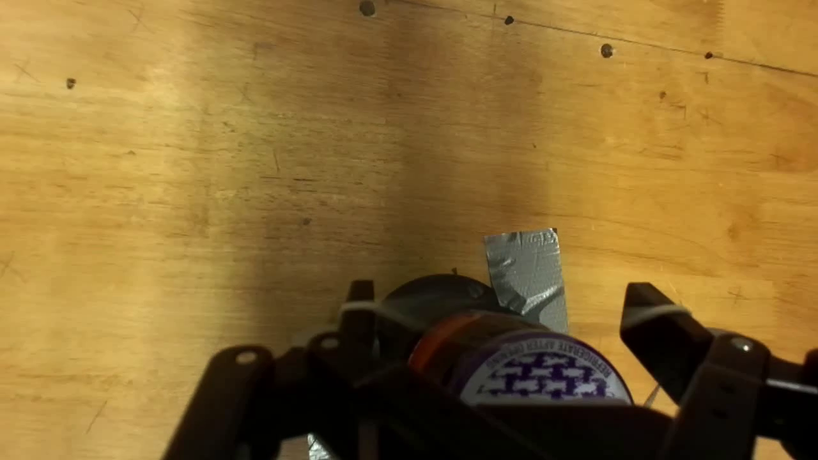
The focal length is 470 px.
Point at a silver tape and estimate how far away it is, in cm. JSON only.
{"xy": [521, 251], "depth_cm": 29.2}
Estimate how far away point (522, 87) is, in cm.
29.7
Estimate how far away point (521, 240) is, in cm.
29.2
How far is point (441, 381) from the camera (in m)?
0.159
